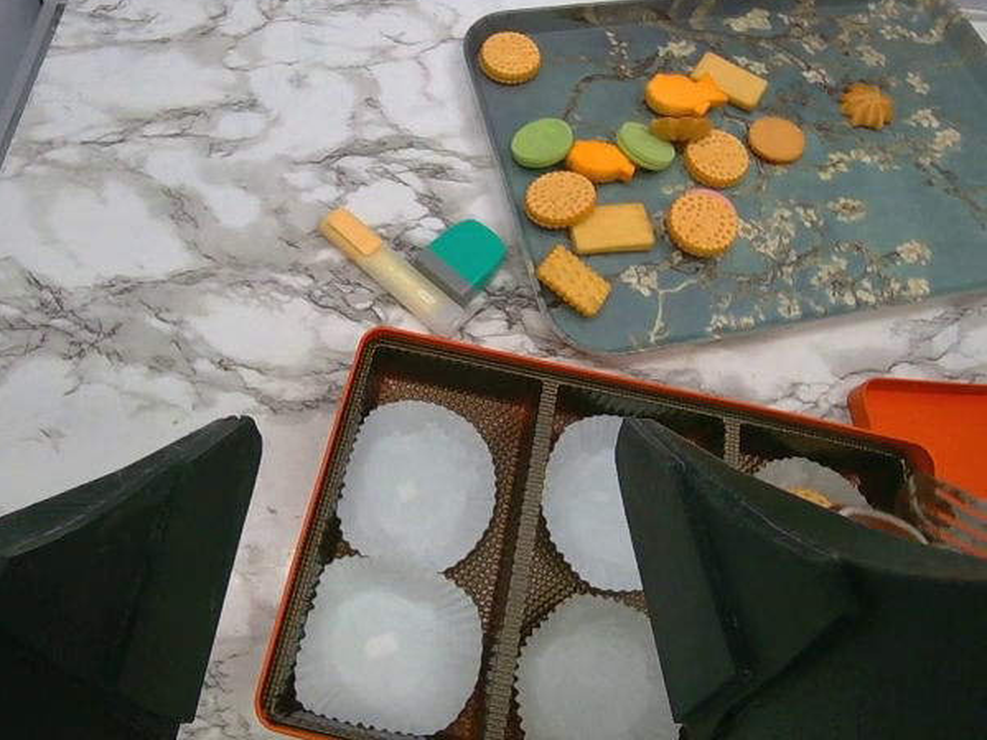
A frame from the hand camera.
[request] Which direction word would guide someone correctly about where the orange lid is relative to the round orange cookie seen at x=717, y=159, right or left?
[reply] right
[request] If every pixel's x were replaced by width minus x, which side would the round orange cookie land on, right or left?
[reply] left
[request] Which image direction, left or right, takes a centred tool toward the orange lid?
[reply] right
